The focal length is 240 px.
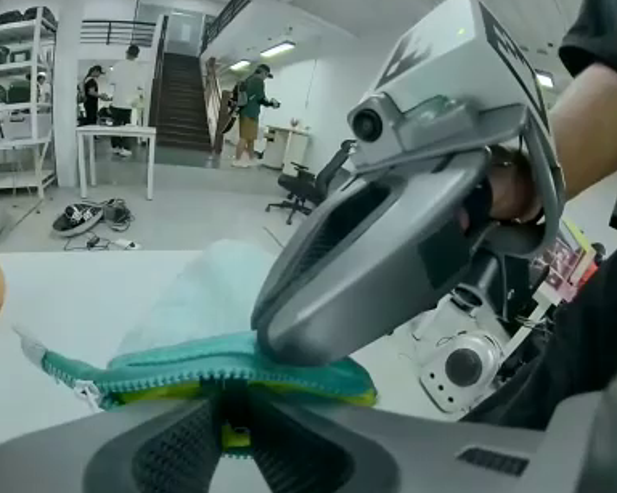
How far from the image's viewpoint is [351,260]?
82 mm

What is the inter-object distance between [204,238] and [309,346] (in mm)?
1985

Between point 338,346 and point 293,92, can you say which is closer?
point 338,346

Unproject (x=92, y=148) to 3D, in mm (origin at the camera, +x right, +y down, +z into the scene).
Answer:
(-2216, -1163, 1847)

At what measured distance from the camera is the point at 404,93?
0.119 metres

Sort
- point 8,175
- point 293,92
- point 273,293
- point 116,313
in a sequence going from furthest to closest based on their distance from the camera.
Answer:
point 293,92, point 8,175, point 116,313, point 273,293

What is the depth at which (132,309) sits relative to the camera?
18.3cm

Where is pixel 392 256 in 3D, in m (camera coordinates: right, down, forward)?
(0.025, 0.003, 0.076)

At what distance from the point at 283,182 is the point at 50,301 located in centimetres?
301.4

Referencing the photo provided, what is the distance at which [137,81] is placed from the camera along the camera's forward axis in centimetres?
229.1

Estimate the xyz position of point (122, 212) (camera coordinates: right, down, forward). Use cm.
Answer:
(-150.0, -32.2, 160.7)

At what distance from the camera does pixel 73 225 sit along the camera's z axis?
1.200 m

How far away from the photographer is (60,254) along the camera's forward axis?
0.197 metres

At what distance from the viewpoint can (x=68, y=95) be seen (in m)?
1.515

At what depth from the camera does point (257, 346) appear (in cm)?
8.1

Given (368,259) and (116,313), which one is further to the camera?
(116,313)

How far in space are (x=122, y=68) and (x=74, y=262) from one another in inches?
143.69

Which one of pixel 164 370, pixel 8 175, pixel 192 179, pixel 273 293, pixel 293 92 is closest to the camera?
pixel 164 370

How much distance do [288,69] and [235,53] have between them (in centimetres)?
126.3

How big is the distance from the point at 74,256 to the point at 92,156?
282.2 cm

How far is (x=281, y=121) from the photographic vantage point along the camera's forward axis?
161.70 inches

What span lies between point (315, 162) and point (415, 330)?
9.007ft
